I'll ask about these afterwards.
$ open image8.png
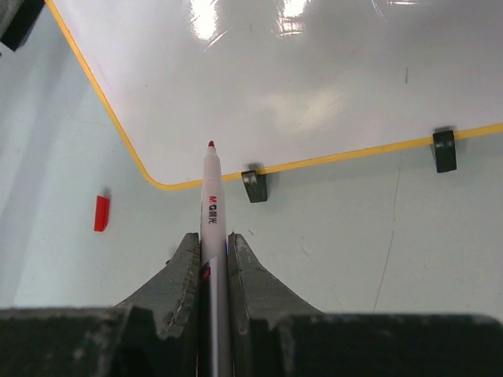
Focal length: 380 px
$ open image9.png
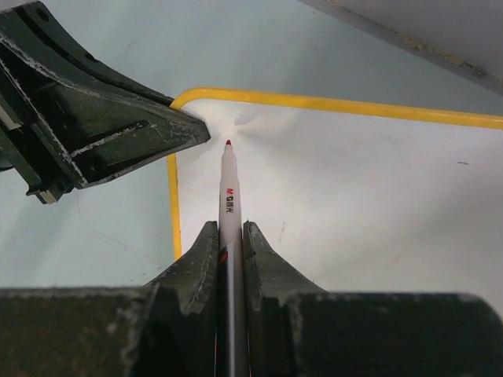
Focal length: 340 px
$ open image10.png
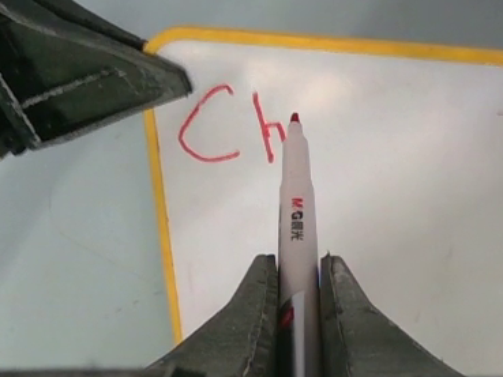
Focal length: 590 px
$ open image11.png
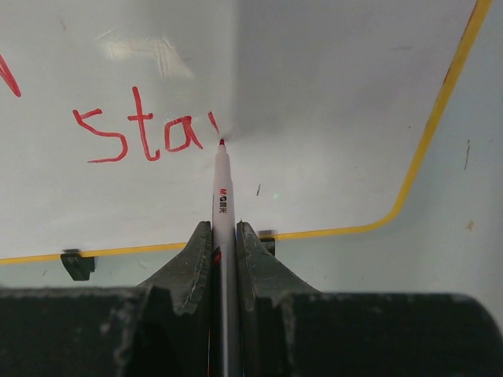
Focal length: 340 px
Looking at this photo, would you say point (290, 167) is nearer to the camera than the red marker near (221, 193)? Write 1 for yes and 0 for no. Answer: 0
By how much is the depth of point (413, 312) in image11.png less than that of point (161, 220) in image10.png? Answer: 12.3 inches.
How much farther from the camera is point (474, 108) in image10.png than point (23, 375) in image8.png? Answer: 9.4 inches.
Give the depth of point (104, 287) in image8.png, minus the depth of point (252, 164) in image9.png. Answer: 7.7 inches.
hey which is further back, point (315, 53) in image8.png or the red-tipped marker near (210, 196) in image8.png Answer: Point (315, 53) in image8.png.
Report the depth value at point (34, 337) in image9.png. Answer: 1.2 inches.
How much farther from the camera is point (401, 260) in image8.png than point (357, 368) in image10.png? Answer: 9.3 inches.
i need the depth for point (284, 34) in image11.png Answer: 6.2 inches.
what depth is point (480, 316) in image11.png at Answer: 1.4 inches.
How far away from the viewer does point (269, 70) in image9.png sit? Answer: 17.8 inches.
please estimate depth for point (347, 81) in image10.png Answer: 11.0 inches.
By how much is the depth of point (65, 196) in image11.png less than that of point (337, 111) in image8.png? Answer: 3.6 inches.
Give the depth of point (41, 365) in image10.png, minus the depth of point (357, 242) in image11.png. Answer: 7.8 inches.
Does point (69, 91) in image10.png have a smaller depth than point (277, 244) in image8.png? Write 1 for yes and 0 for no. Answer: 1
